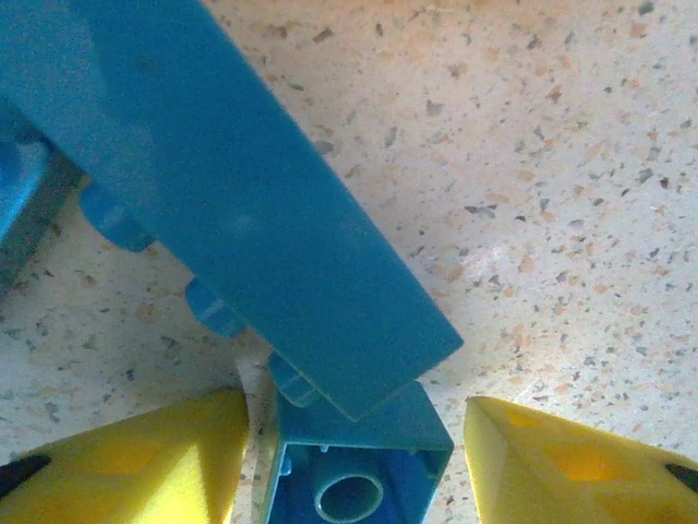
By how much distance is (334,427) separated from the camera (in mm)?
76

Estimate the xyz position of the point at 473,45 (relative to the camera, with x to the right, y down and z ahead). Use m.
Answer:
(0.022, -0.037, 0.073)

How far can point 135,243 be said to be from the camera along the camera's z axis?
5.2cm

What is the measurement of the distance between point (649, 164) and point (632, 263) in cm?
2.3

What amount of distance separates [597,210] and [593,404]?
56 millimetres

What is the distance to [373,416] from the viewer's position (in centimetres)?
8.0

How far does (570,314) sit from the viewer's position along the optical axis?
99mm

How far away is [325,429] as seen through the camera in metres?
0.075

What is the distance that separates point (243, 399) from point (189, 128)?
0.065m

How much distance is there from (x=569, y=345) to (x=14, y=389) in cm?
12.0

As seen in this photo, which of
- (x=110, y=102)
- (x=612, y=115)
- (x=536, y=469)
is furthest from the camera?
(x=612, y=115)

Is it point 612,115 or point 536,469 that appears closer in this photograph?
point 536,469

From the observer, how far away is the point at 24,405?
82 mm

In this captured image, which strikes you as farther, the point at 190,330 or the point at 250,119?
the point at 190,330

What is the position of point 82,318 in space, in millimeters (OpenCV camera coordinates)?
(-49, 11, 78)

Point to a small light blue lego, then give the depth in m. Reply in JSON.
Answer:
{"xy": [365, 438], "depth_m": 0.075}

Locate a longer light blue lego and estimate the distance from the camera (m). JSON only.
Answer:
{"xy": [252, 186], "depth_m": 0.044}

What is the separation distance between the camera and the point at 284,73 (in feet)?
0.226

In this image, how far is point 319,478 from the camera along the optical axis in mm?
80
